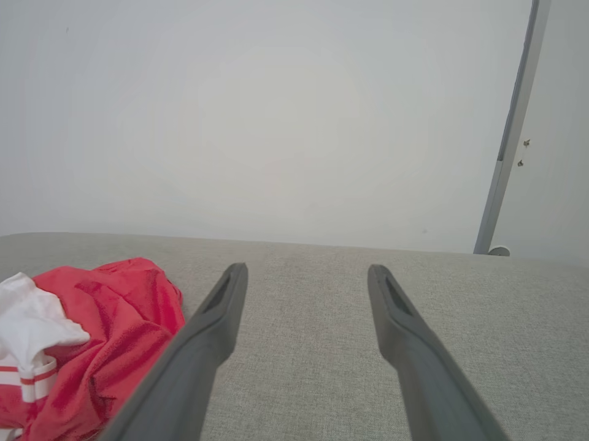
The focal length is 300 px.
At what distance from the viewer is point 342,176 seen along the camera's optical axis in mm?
586

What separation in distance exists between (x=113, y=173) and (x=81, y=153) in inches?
3.06

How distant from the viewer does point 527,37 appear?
1.507 feet

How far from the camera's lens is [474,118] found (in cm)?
51.2

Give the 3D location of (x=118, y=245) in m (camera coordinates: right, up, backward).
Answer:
(-0.284, -0.040, -0.490)

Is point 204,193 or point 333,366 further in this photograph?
point 204,193

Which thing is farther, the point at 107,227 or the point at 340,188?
the point at 107,227

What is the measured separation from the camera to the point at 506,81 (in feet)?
1.590

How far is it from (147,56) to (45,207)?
44.4cm

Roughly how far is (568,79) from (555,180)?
0.627 feet

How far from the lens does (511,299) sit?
0.326 metres

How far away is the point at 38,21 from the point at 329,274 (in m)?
0.693

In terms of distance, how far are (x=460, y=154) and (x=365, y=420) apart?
1.609 feet

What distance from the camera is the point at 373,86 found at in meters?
0.515

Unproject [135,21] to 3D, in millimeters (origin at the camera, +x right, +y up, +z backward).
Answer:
(-279, 349, -524)

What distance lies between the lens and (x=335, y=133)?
21.87 inches

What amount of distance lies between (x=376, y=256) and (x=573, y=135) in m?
0.475

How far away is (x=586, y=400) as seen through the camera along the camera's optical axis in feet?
0.707

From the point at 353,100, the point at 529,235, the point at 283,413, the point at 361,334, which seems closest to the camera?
the point at 283,413

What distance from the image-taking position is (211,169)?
2.029ft

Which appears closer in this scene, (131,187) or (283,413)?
(283,413)

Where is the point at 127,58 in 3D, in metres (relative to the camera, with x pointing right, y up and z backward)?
(-0.305, 0.296, -0.550)

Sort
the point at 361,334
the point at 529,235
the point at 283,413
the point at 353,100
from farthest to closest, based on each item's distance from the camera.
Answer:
the point at 529,235
the point at 353,100
the point at 361,334
the point at 283,413
